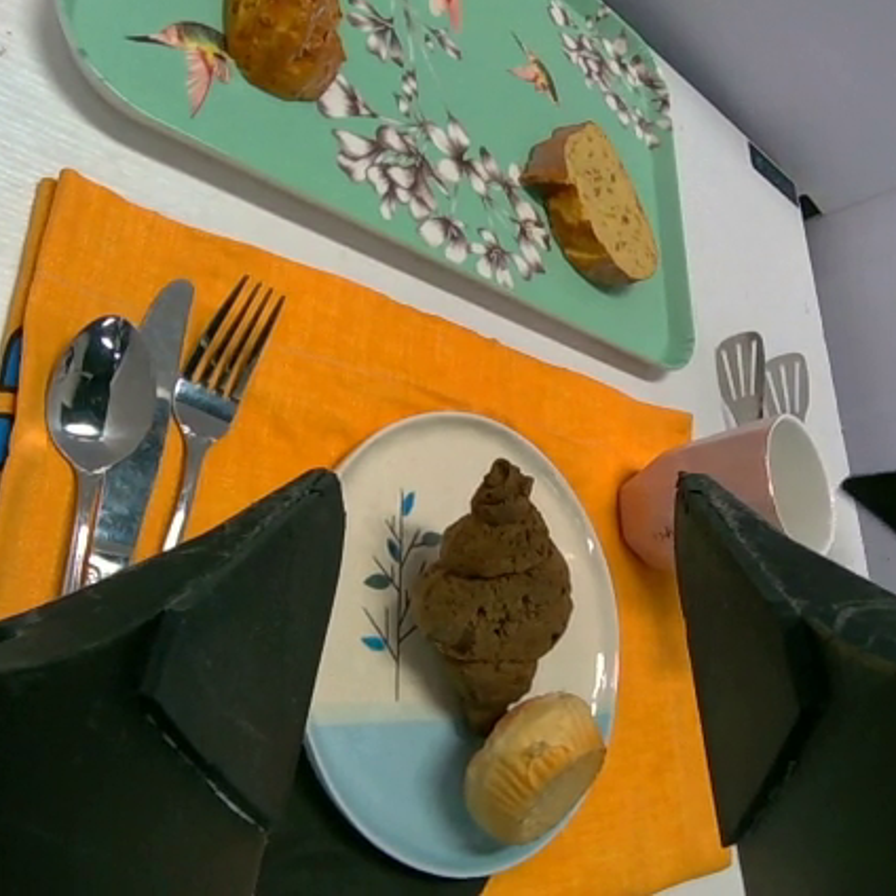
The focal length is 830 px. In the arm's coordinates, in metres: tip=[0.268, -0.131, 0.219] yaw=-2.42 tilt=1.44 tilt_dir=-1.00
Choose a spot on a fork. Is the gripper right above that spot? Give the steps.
Fork: at (216, 377)
Going straight down, the gripper lands at: (54, 635)
Gap right in the picture: about 0.031 m
Gap up in the picture: about 0.107 m
Picture right, in the arm's axes = (cos(yaw), sin(yaw)) = (cos(-2.42), sin(-2.42)) = (-0.751, -0.661)
Picture up, in the arm's axes = (-sin(yaw), cos(yaw)) = (0.661, -0.751)
Move = gap right * picture right + gap up * picture up = 0.031 * (-0.751, -0.661) + 0.107 * (0.661, -0.751) = (0.047, -0.101) m
Goal = tip + move = (0.268, -0.131) + (0.047, -0.101) = (0.315, -0.232) m
Length of the move = sqrt(0.047^2 + (-0.101)^2) = 0.111 m
Lined up (within 0.02 m)? 0.111 >= 0.02, so no
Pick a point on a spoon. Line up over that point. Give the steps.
Spoon: at (102, 389)
Going straight down, the gripper lands at: (54, 635)
Gap right in the picture: about -0.012 m, ignoring height (the point only appears right of the landing spot because of the viewpoint)
Gap up in the picture: about 0.081 m
Picture right, in the arm's axes = (cos(yaw), sin(yaw)) = (cos(-2.42), sin(-2.42)) = (-0.751, -0.661)
Picture up, in the arm's axes = (-sin(yaw), cos(yaw)) = (0.661, -0.751)
Move = gap right * picture right + gap up * picture up = -0.012 * (-0.751, -0.661) + 0.081 * (0.661, -0.751) = (0.063, -0.053) m
Goal = tip + move = (0.268, -0.131) + (0.063, -0.053) = (0.331, -0.184) m
Length of the move = sqrt(0.063^2 + (-0.053)^2) = 0.082 m
Lined up before moving (within 0.02 m)? 0.082 >= 0.02, so no
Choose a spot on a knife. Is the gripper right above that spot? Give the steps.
Knife: at (125, 493)
Going straight down, the gripper lands at: (54, 635)
Gap right in the picture: about 0.009 m
Gap up in the picture: about 0.052 m
Picture right, in the arm's axes = (cos(yaw), sin(yaw)) = (cos(-2.42), sin(-2.42)) = (-0.751, -0.661)
Picture up, in the arm's axes = (-sin(yaw), cos(yaw)) = (0.661, -0.751)
Move = gap right * picture right + gap up * picture up = 0.009 * (-0.751, -0.661) + 0.052 * (0.661, -0.751) = (0.028, -0.045) m
Goal = tip + move = (0.268, -0.131) + (0.028, -0.045) = (0.296, -0.176) m
Length of the move = sqrt(0.028^2 + (-0.045)^2) = 0.053 m
Lined up (within 0.02 m)? 0.053 >= 0.02, so no
